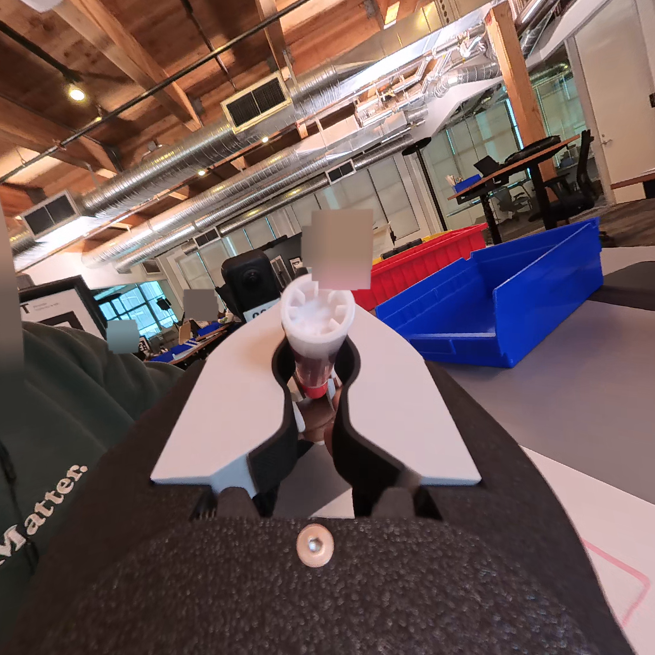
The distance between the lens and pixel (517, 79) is one hundred forty-eight inches.
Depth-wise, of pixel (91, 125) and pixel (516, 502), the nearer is pixel (516, 502).
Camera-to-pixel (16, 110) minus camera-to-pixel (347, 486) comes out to ninety-six inches.
